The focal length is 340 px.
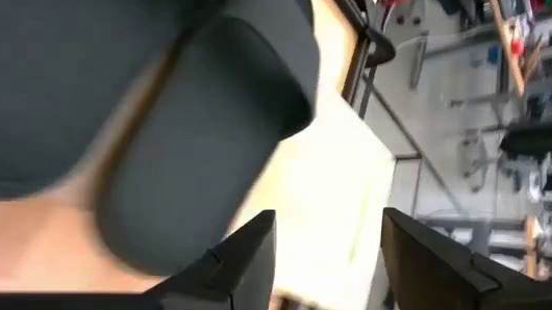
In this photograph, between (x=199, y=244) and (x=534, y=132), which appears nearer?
(x=199, y=244)

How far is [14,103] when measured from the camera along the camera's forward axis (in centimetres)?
13.4

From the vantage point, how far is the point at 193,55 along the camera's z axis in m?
0.189

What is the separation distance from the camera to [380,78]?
97.41 inches

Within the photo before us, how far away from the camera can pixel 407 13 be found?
2845mm

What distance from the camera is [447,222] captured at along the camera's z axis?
2600 mm

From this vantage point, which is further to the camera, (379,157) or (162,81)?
(379,157)

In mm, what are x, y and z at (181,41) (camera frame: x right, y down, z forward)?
(-51, -62, 189)

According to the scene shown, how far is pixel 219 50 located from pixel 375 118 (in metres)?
2.310

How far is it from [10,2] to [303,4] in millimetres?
172

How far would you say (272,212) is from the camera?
0.335 ft

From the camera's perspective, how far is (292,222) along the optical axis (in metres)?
0.274

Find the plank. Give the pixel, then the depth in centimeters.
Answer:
(325, 184), 30.8 centimeters

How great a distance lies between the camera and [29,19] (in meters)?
0.141

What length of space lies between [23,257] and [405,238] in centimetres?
30.3

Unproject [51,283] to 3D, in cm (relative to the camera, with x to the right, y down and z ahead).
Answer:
(-18.4, 10.5, 28.1)

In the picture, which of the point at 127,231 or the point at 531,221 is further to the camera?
the point at 531,221

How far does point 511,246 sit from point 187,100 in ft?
9.068
